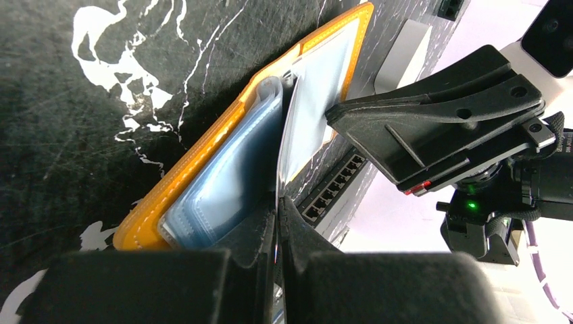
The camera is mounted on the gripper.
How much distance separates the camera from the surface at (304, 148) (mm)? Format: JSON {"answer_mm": 183}
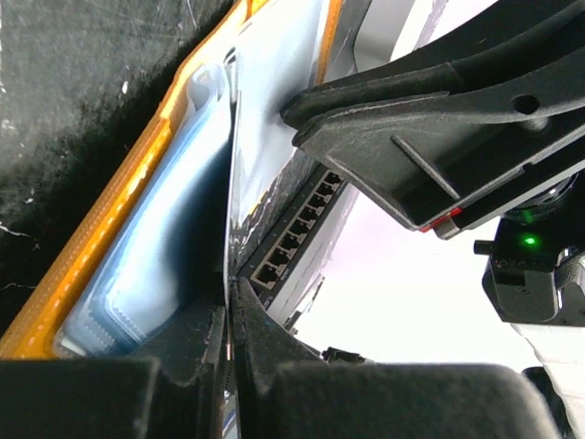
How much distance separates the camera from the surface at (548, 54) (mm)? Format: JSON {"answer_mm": 170}
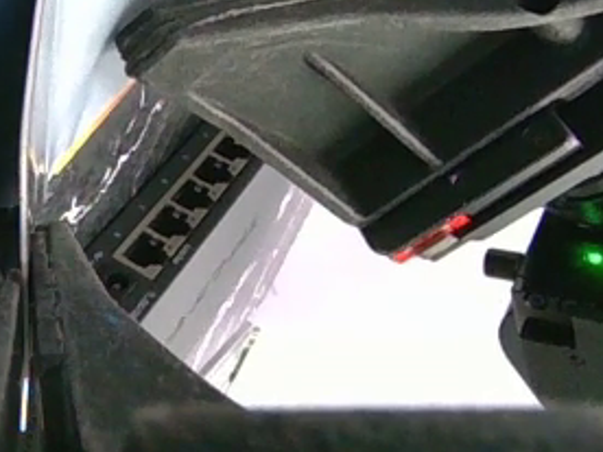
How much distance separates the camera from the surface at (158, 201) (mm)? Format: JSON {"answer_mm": 281}
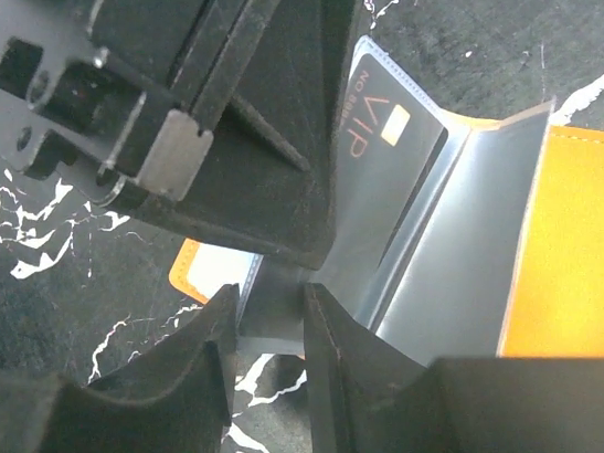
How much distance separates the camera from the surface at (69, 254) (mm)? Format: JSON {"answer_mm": 202}
